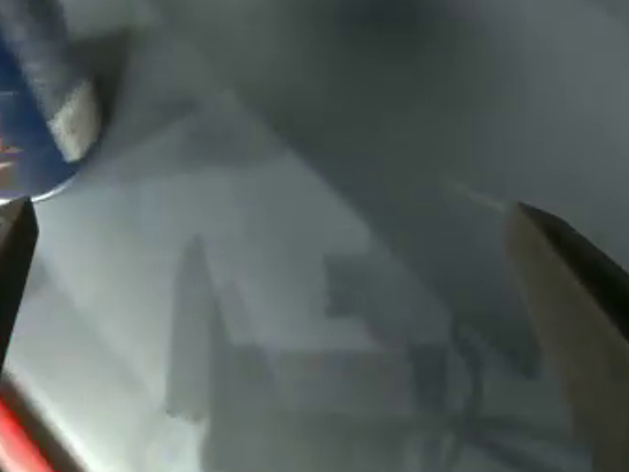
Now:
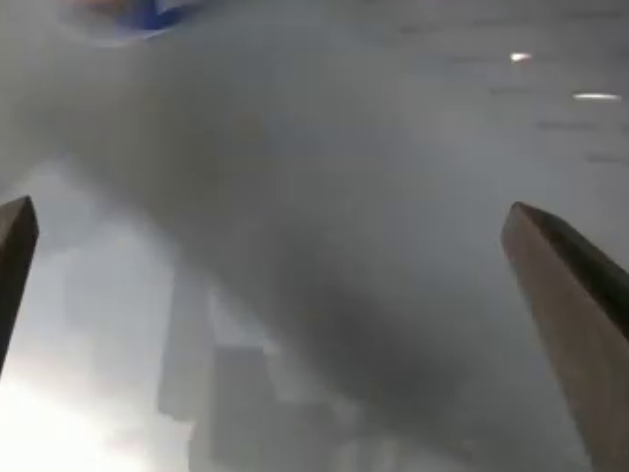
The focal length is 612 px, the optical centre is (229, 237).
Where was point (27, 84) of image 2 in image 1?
out of view
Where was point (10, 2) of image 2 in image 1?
out of view
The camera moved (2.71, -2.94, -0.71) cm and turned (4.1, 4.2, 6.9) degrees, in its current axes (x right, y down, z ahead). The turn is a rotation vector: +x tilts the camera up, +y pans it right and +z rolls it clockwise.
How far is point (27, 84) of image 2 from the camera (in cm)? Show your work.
Match in image 1: out of view, so can't triangulate
Depth by eye ≈ 28.9 cm
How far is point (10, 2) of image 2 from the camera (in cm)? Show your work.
Match in image 1: out of view, so can't triangulate
Depth by eye ≈ 30.5 cm
